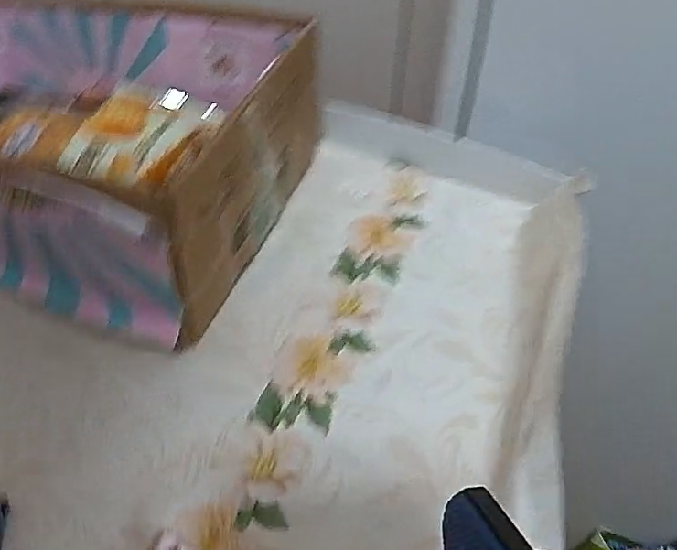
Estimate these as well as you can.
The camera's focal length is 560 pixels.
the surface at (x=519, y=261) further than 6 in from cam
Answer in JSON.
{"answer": true}
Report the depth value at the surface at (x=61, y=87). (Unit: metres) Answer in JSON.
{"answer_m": 0.388}
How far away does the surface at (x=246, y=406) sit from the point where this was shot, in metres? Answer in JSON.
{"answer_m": 0.251}
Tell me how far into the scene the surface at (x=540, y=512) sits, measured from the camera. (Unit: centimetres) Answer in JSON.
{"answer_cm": 19.0}
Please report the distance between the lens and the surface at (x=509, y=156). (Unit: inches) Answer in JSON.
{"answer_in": 14.5}
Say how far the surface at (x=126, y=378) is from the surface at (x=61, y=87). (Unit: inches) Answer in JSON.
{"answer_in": 10.5}
